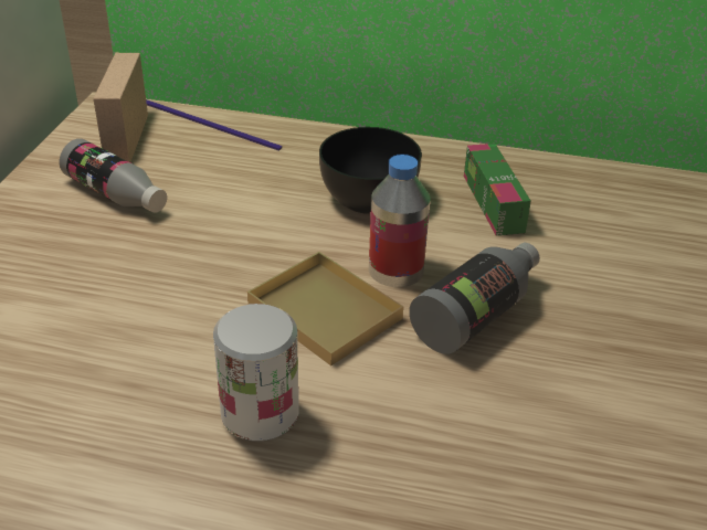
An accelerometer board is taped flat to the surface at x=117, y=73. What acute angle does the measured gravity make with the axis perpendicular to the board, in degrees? Roughly 0 degrees.
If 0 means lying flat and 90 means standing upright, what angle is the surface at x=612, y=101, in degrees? Roughly 90 degrees.
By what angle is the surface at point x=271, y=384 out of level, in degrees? Roughly 90 degrees.
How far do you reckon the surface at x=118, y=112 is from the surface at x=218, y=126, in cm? Roughly 17 centimeters.
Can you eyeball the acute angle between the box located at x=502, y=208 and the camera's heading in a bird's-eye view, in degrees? Roughly 12 degrees.
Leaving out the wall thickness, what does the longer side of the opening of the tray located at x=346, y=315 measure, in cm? Roughly 13 centimeters.
